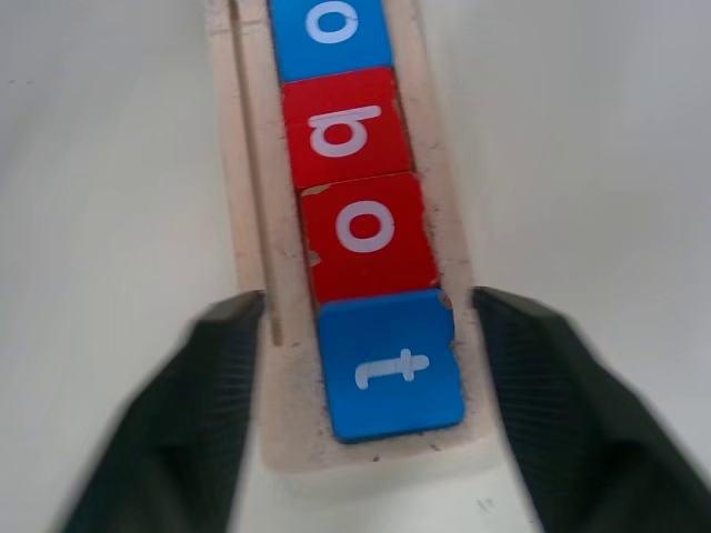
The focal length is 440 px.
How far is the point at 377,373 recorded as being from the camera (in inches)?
3.91

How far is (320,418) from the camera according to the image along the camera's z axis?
10.4 centimetres

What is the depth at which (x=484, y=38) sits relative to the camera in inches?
5.33

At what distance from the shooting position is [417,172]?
116 millimetres

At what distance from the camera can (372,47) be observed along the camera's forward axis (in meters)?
0.118

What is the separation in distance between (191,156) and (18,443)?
0.098 meters

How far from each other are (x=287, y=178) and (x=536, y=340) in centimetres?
7.4

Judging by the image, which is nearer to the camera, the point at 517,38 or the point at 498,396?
the point at 498,396

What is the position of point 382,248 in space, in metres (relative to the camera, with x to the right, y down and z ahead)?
(0.008, -0.004, 0.106)

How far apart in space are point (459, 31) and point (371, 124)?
53mm

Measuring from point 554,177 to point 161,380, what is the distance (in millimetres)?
114

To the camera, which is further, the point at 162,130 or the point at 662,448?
the point at 162,130

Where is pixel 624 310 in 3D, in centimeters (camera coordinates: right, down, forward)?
(7.6, 1.2, 11.9)

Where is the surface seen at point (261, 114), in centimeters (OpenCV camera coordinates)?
(-2.4, -4.2, 12.1)

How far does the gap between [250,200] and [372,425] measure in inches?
2.54

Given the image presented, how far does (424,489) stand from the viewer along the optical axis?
112 millimetres

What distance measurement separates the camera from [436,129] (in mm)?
119

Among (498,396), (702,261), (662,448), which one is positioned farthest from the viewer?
(702,261)

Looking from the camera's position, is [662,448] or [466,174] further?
[466,174]

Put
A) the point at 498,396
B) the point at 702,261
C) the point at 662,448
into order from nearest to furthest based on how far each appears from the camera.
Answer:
the point at 662,448 → the point at 498,396 → the point at 702,261

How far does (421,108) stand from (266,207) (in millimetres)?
50

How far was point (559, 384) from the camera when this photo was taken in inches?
2.68

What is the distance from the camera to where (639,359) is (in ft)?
0.384
